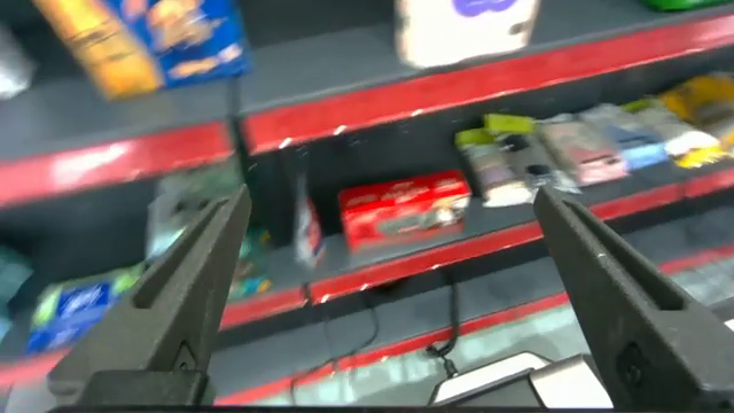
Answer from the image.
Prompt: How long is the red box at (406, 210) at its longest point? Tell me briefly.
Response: I make the red box at (406, 210) about 24.0 centimeters.

